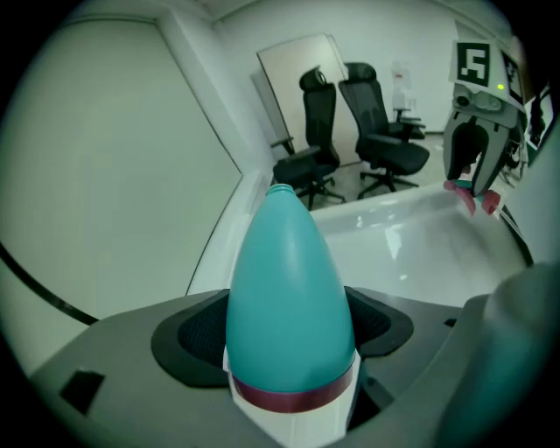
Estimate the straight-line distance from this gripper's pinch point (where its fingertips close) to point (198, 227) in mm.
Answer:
1028

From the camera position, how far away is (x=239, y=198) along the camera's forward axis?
1.285m

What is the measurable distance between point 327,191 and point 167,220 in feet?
5.036

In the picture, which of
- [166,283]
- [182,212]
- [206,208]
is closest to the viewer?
[166,283]

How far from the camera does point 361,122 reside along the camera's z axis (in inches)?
34.21

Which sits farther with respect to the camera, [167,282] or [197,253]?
[197,253]

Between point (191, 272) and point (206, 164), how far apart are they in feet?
3.011

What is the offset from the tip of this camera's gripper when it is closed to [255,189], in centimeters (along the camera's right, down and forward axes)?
(-32.5, -44.2, 130.2)

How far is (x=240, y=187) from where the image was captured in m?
1.439

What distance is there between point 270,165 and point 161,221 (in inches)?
68.61

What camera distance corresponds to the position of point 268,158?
6.455 feet

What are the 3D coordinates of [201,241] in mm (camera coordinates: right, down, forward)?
(-629, 126, 914)

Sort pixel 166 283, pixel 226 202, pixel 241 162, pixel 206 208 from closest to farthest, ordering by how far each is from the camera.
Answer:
pixel 166 283, pixel 206 208, pixel 226 202, pixel 241 162

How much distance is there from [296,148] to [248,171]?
0.818m

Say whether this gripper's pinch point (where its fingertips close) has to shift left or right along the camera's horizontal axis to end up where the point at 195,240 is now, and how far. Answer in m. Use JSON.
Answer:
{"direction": "left", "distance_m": 0.655}

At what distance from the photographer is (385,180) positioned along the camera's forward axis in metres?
1.234

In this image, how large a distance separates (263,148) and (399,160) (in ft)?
5.833

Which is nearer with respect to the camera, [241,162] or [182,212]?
[182,212]

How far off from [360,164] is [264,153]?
1.474 m

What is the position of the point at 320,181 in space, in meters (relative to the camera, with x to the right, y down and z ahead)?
(0.311, -0.365, 1.067)

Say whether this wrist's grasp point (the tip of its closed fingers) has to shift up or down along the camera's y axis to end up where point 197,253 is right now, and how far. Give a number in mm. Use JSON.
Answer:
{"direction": "down", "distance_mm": 157}

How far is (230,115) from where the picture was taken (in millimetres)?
1126

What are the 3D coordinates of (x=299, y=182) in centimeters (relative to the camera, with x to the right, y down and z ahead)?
(13.6, -36.4, 110.3)

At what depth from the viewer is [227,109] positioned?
3.550 ft

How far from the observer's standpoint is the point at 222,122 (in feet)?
3.841

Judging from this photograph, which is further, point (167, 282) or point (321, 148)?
point (321, 148)

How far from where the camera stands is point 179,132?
2.499 feet
